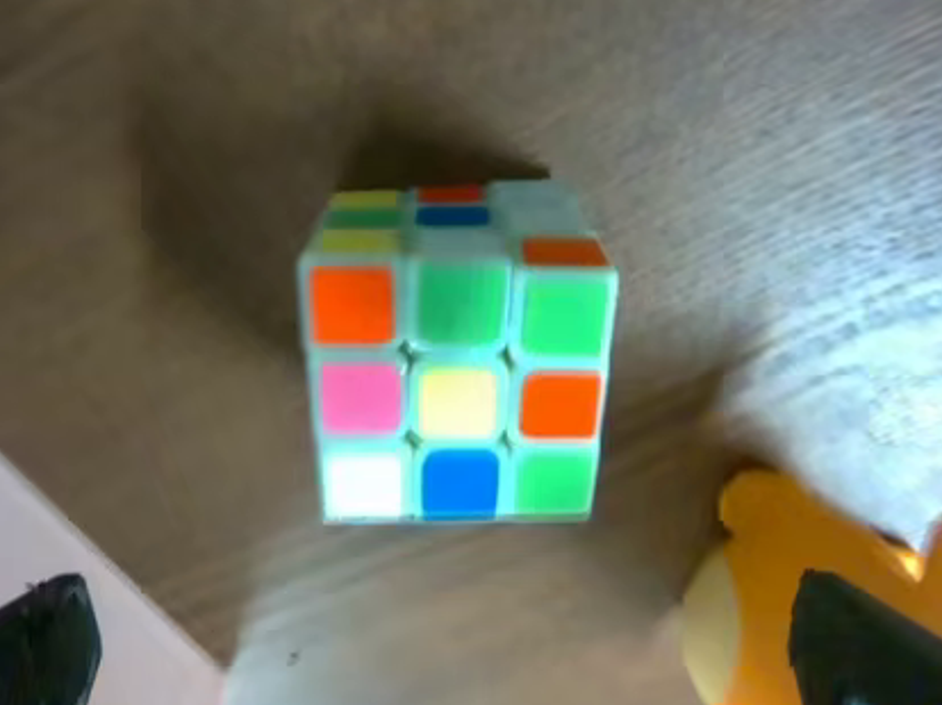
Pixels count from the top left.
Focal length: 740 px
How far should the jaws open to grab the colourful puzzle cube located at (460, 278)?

My estimate is 5.5 cm.

